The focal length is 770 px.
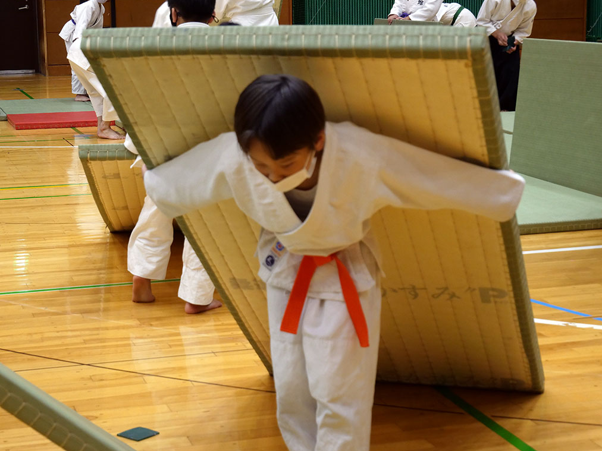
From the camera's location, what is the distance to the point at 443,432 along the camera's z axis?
5.62 ft

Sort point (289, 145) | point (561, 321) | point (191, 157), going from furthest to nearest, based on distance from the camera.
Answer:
point (561, 321) → point (191, 157) → point (289, 145)

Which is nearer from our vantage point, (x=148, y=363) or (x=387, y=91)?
(x=387, y=91)

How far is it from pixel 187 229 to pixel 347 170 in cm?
54

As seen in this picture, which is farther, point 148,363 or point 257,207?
point 148,363

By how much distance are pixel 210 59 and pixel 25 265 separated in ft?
6.63

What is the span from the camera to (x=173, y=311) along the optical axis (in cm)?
256

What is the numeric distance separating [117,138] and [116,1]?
5.94 metres

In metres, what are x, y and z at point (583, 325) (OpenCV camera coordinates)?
(0.85, 0.30, 2.34)

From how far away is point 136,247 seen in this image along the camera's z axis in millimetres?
2612

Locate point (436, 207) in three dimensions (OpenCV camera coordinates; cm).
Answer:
(22, -3, 128)

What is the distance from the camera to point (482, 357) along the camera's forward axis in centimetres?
180

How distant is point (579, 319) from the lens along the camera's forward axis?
94.2 inches

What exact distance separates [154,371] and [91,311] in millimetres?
579

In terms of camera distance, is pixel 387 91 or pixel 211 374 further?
pixel 211 374

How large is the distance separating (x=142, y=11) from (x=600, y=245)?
9449 millimetres

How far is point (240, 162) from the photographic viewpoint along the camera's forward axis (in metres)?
1.29

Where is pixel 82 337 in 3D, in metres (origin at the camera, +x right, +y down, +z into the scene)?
(-0.65, 0.34, 2.32)

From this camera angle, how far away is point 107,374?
2.05 m

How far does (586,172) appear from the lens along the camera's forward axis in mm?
3944

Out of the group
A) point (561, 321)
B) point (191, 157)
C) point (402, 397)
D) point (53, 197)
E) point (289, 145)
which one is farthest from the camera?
point (53, 197)

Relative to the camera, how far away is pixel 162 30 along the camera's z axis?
1317 mm

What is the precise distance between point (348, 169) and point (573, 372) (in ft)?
3.57
